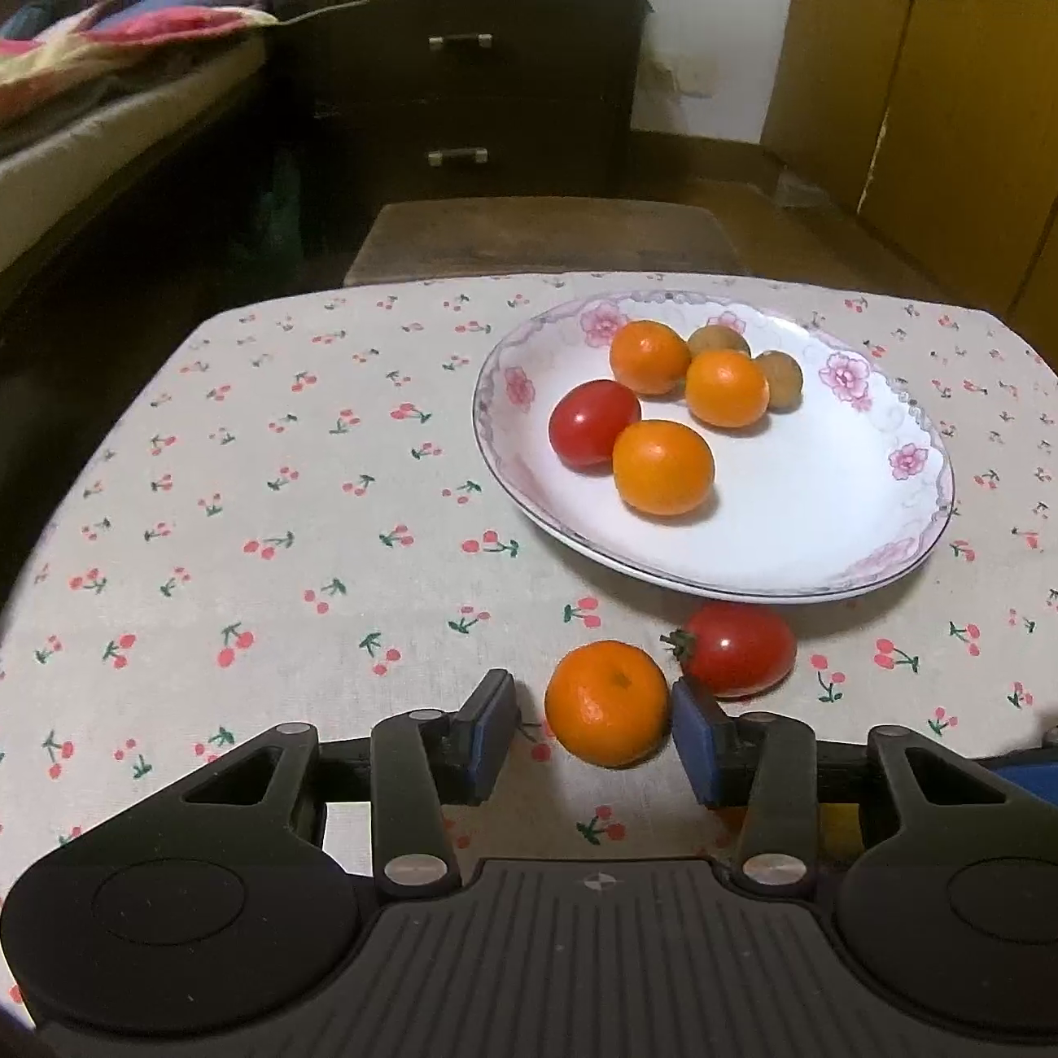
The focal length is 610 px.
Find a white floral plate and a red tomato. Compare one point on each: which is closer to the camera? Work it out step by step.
White floral plate: at (845, 522), depth ≈ 22.3 cm
Red tomato: at (736, 649), depth ≈ 16.3 cm
Depths: 16.3 < 22.3
Answer: red tomato
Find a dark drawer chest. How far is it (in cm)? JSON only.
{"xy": [471, 98], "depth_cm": 72.1}
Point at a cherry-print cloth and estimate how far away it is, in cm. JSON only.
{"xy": [276, 530], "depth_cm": 20.3}
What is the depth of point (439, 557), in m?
0.20
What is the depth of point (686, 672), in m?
0.17
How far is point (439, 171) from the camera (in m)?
0.81
